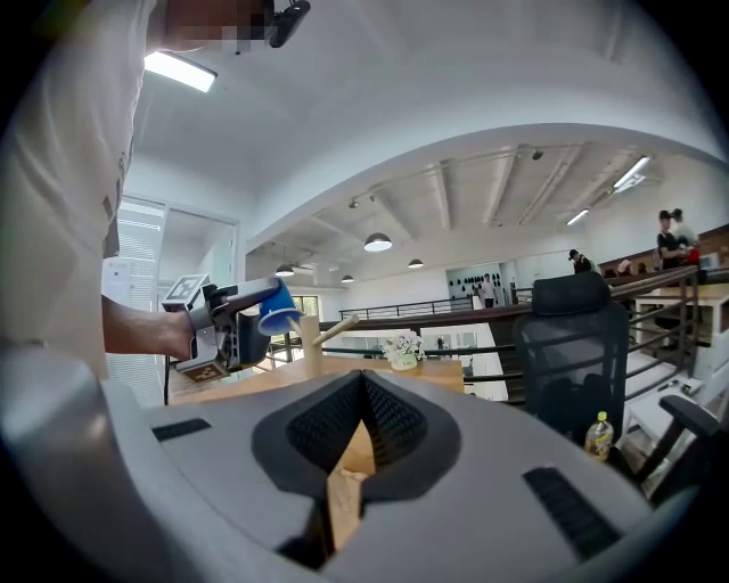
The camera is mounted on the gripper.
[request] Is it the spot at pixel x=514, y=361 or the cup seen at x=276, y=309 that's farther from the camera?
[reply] the spot at pixel x=514, y=361
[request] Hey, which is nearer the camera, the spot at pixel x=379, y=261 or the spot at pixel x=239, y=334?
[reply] the spot at pixel x=239, y=334
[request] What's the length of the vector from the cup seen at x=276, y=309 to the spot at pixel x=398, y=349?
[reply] 0.66 m
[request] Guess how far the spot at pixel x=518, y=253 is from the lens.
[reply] 5.13 m
